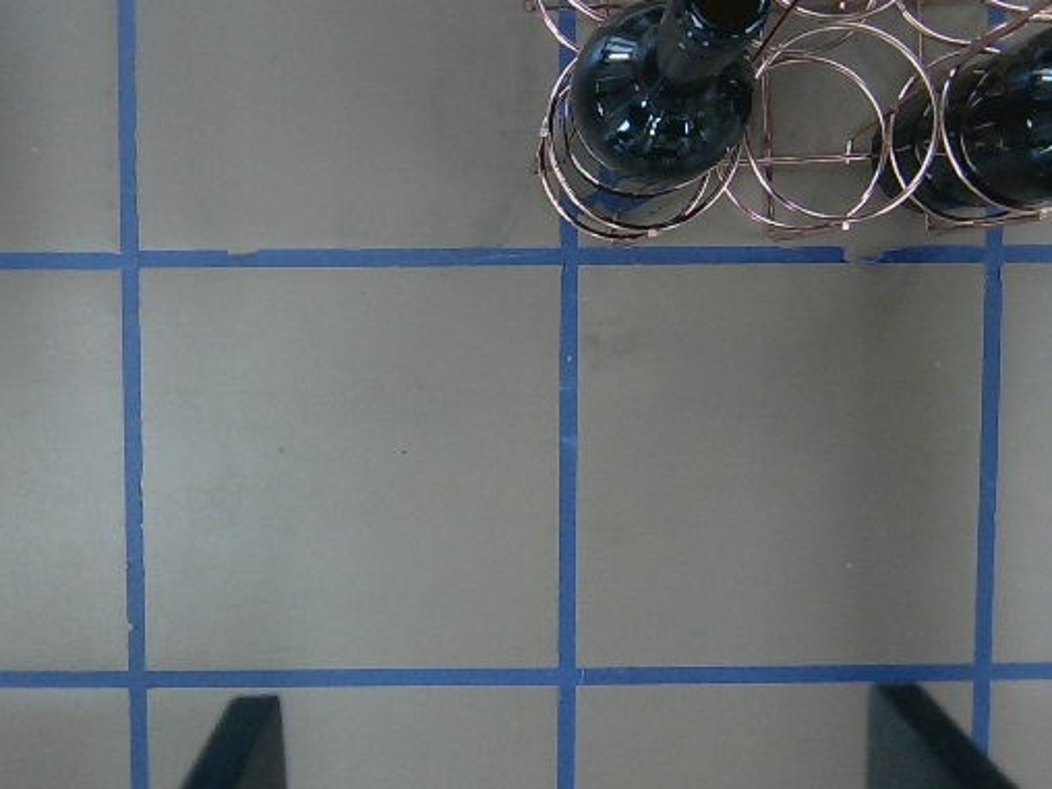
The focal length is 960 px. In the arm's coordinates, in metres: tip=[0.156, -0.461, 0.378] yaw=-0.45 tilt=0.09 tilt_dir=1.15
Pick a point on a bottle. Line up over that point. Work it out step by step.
Bottle: at (661, 77)
Spot straight below the gripper: (524, 462)
Error right in the image ≈ 0.048 m
Error up in the image ≈ 0.159 m
Image right, in the arm's axes = (cos(yaw), sin(yaw)) = (cos(-0.45), sin(-0.45)) = (0.900, -0.435)
Image up, in the arm's axes = (-sin(yaw), cos(yaw)) = (0.435, 0.900)
Move = error right · image right + error up · image up = 0.048 · (0.900, -0.435) + 0.159 · (0.435, 0.900) = (0.112, 0.122) m
Goal = tip + move = (0.156, -0.461) + (0.112, 0.122) = (0.268, -0.339) m
Distance to move = √(0.112² + 0.122²) = 0.166 m
Lined up before the move (within 0.02 m)? 0.166 ≥ 0.02, so no
